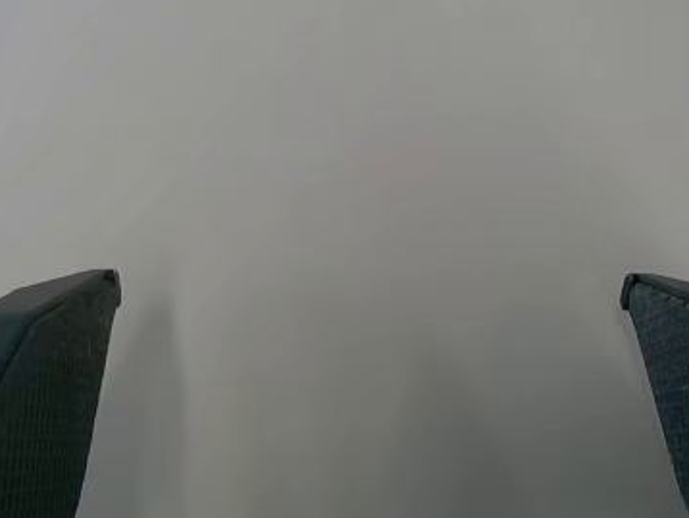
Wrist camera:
Given pixel x=378, y=341 and pixel x=680, y=368, the farther one from the lens is pixel x=378, y=341.
The range from the camera to pixel x=387, y=501 is 104 millimetres.
Pixel x=285, y=389 is at a depth of 116 millimetres.
